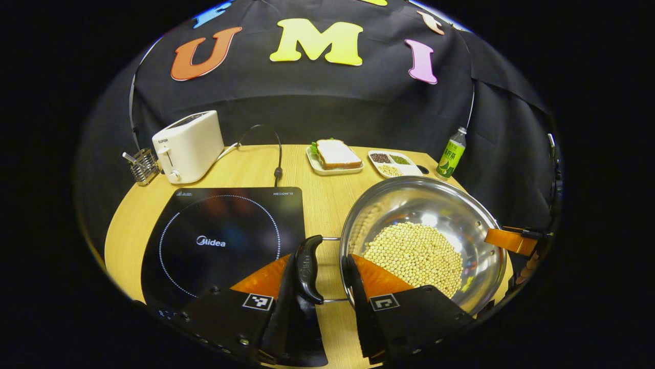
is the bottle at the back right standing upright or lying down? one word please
upright

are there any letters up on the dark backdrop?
yes, there are big colourful letters on it.

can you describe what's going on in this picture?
a gripper with orange fingers is reaching over a wooden table, right by the handle of a shiny metal pan holding pale round beans. there's a black cooktop on the left, with a white toaster, a sandwich on a plate, a divided dish and a green bottle further back. behind it all hangs a dark cloth with big colourful letters on it.

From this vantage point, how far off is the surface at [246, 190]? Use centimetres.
27.0 centimeters

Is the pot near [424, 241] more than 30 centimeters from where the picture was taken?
nope

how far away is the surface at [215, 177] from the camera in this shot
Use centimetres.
35.0 centimeters

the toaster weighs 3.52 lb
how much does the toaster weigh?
3.52 lb

